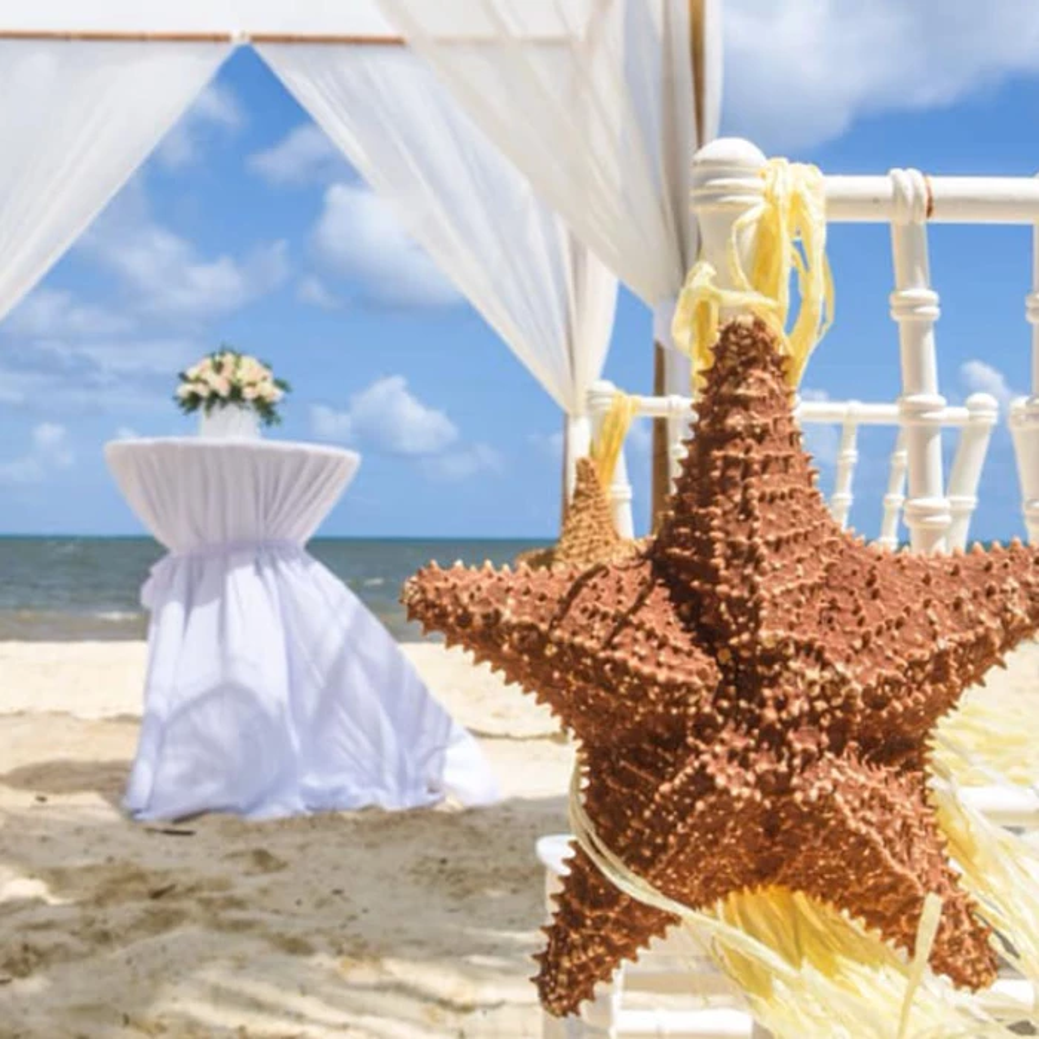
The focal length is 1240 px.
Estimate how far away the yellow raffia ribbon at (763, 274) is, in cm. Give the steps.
Edge pixels: (813, 165), (699, 382)
Actual span ≈ 15.0 cm
Span in pixels = √((813 - 699)² + (382 - 165)²) = 245 px
Distance from the camera = focal length × actual span / span in pixels = 1240 × 15.0 / 245 = 75.9 cm
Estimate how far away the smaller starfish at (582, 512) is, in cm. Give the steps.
Edge pixels: (517, 561), (615, 515)
Actual span ≈ 26.1 cm
Span in pixels = √((615 - 517)² + (561 - 515)²) = 108 px
Distance from the camera = focal length × actual span / span in pixels = 1240 × 26.1 / 108 = 299.7 cm
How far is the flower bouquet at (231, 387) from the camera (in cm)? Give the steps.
Edge pixels: (174, 390), (290, 390)
Actual span ≈ 36.7 cm
Span in pixels = 290 - 174 = 116 px
Distance from the camera = focal length × actual span / span in pixels = 1240 × 36.7 / 116 = 392.3 cm
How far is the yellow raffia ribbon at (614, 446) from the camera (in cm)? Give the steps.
Edge pixels: (629, 395), (600, 483)
Actual span ≈ 21.9 cm
Span in pixels = √((629 - 600)² + (483 - 395)²) = 93 px
Distance from the camera = focal length × actual span / span in pixels = 1240 × 21.9 / 93 = 292.0 cm
